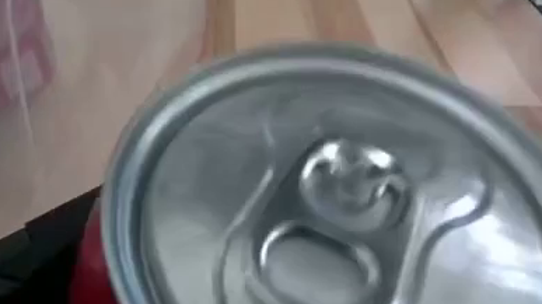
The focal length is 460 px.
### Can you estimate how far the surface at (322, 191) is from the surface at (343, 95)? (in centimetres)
1.6 cm

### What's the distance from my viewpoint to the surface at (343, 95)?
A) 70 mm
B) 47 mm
A

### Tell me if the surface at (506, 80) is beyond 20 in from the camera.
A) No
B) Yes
A

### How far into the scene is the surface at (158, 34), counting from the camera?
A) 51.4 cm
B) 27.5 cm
B

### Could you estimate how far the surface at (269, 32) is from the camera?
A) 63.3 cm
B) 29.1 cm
B

